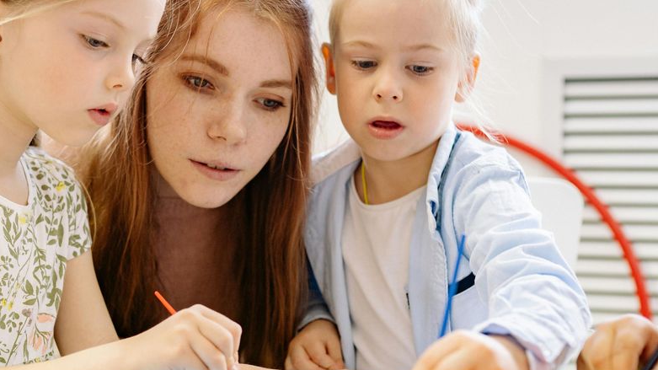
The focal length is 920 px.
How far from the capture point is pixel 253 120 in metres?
1.10

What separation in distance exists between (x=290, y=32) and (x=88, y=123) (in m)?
0.32

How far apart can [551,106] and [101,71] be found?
1.30 metres

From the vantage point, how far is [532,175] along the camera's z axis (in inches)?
79.1

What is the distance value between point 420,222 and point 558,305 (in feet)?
1.22

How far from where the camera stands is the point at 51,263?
0.98 m

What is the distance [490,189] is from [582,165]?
1028 millimetres

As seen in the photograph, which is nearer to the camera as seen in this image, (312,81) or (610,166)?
(312,81)

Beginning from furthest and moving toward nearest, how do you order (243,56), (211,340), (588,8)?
(588,8) > (243,56) > (211,340)

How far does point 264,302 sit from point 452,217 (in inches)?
11.3

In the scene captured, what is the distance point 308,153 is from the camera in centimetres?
120

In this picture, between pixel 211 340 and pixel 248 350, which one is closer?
pixel 211 340

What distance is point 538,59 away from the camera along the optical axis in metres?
1.97

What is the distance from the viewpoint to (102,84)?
885 millimetres

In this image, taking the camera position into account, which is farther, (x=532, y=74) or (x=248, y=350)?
(x=532, y=74)

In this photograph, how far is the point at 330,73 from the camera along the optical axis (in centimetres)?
121

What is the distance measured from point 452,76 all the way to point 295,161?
9.0 inches

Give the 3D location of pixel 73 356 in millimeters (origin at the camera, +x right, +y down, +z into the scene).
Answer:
(-221, 148, 791)

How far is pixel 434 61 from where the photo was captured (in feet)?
3.69

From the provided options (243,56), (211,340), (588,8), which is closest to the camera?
(211,340)

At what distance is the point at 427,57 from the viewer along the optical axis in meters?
1.12

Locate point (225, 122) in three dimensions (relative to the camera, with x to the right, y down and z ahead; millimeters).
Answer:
(-121, -73, 1067)

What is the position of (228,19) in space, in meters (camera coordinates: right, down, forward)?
(-0.12, -0.20, 1.08)
